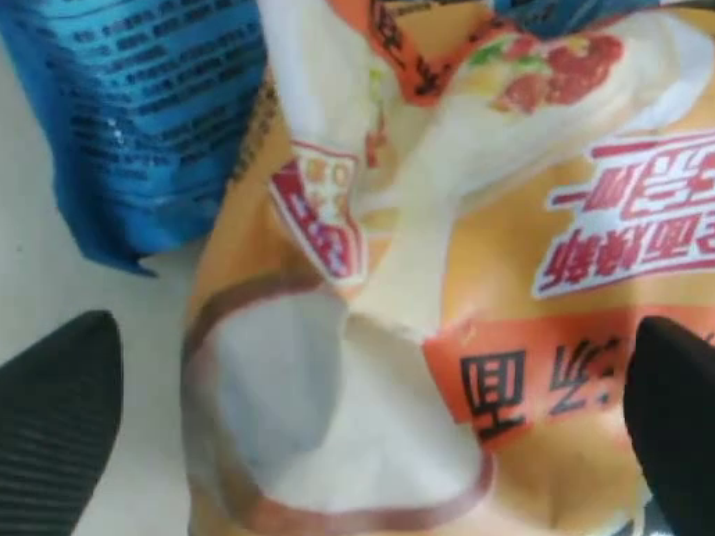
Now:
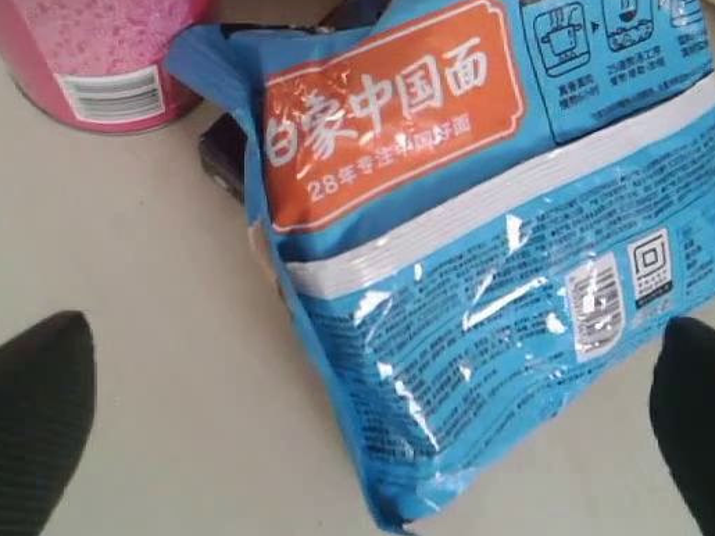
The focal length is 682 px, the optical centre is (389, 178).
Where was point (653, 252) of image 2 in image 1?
out of view
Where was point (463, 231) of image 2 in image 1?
out of view
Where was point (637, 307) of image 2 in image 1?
[513, 4]
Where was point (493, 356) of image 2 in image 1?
hidden
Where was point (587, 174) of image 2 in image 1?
out of view
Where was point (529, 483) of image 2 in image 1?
hidden
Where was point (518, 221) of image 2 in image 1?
out of view
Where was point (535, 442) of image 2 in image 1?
hidden
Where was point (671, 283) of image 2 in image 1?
out of view
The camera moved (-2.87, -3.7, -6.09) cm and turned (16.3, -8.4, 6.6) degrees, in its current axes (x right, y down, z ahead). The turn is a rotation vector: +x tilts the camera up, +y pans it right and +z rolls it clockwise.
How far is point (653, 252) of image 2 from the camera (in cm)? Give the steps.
Same point in image 1: out of view, so can't triangulate
Depth ≈ 19.8 cm
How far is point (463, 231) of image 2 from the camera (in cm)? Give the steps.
Same point in image 1: out of view, so can't triangulate
Depth ≈ 17.2 cm
